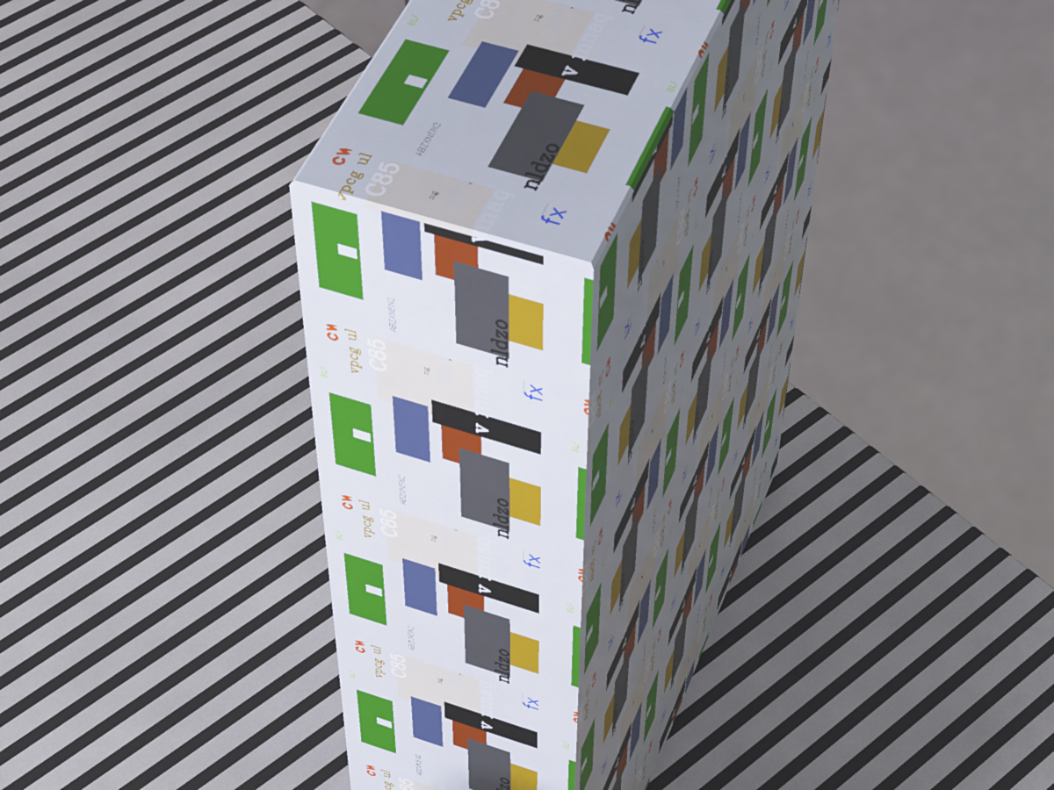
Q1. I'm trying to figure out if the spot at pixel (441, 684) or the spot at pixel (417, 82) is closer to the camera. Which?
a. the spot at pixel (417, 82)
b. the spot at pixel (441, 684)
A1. a

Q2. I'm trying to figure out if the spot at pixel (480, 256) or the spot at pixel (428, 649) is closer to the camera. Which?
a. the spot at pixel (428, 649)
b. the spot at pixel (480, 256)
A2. b

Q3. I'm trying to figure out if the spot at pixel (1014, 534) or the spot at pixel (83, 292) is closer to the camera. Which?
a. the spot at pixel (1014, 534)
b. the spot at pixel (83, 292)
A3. b

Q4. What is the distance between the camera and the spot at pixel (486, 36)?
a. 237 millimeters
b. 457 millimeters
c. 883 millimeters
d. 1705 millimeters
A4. b

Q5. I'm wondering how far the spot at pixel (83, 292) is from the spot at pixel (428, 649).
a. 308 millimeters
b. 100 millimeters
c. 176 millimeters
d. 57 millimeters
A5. a

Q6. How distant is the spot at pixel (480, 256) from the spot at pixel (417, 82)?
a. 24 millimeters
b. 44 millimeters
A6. b

